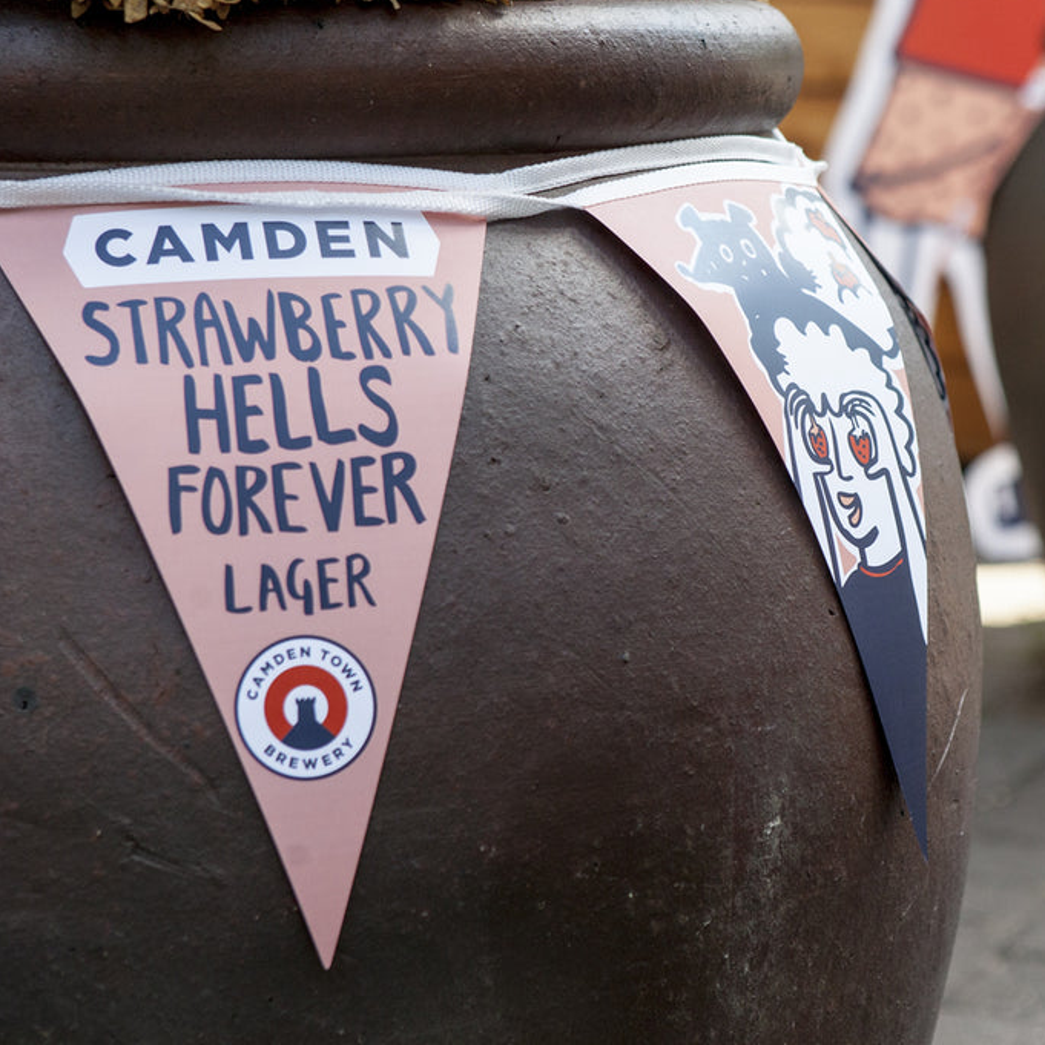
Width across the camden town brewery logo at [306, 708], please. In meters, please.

0.052

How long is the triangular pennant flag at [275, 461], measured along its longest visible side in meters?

0.280

